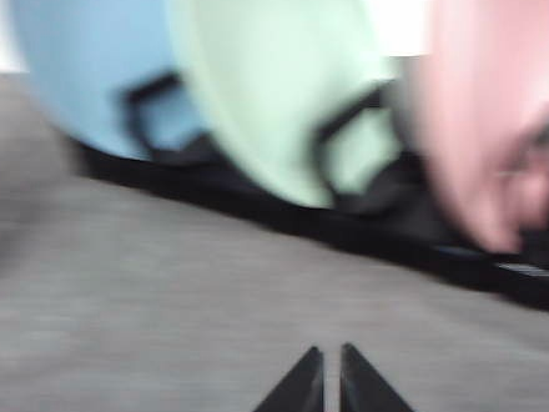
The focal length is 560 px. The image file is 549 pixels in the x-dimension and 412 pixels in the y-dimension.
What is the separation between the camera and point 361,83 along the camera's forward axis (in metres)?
0.43

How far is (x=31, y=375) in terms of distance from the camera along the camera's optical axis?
29.4 cm

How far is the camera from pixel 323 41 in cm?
41.8

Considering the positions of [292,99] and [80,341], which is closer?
[80,341]

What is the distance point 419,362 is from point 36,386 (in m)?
0.19

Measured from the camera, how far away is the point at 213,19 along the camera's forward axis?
1.108ft

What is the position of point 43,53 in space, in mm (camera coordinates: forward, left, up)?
(417, 159, 106)

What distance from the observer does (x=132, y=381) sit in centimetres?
28.3

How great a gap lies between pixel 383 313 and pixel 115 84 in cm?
28.6

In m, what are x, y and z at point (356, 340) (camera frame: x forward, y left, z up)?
(0.288, -0.042, -0.070)

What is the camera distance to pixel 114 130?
44.6 cm

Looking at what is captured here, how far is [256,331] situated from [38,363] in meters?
0.11

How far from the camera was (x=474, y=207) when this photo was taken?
26.1 centimetres

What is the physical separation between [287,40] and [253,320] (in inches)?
7.73

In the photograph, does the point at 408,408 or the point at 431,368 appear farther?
the point at 431,368

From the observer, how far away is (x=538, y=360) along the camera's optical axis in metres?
0.26

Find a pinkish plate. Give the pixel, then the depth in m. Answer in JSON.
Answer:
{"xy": [494, 107], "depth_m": 0.333}

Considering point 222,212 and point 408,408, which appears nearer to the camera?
point 408,408
